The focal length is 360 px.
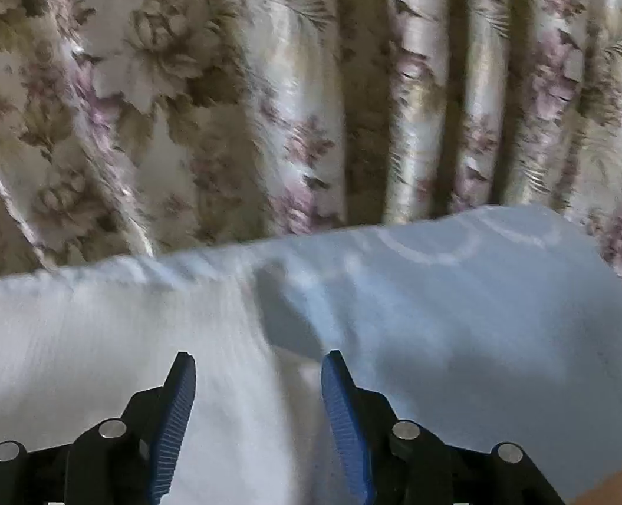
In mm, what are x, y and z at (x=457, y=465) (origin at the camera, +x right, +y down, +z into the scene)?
(36, 48, 70)

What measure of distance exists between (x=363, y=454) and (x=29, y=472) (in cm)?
7.7

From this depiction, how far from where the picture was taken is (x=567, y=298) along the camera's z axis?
227 mm

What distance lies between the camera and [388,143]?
1.548 ft

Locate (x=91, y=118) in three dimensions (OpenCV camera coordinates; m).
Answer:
(-0.222, -0.145, 0.312)

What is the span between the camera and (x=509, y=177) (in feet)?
1.509

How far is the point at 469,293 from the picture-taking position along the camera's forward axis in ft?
0.776

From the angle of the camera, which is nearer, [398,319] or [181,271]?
[398,319]

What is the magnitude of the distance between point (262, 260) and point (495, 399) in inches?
7.42

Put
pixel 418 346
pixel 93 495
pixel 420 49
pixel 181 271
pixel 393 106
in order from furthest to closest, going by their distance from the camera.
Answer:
pixel 393 106
pixel 420 49
pixel 181 271
pixel 418 346
pixel 93 495

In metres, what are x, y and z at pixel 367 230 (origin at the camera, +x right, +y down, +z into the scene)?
(0.047, -0.018, 0.297)

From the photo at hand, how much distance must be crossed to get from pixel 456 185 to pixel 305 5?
0.294 m

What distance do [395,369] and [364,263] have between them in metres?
0.087

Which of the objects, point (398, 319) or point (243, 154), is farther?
point (243, 154)

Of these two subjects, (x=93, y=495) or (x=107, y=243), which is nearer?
(x=93, y=495)

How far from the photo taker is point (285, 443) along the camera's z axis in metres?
0.163

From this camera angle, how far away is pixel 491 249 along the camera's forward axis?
26.8 centimetres

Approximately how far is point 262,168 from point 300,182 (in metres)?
0.083

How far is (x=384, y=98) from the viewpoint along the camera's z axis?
42.2cm

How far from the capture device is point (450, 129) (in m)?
0.407

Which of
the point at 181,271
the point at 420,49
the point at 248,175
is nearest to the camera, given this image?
the point at 181,271

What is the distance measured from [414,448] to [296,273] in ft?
0.626

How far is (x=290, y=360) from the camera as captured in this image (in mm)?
199
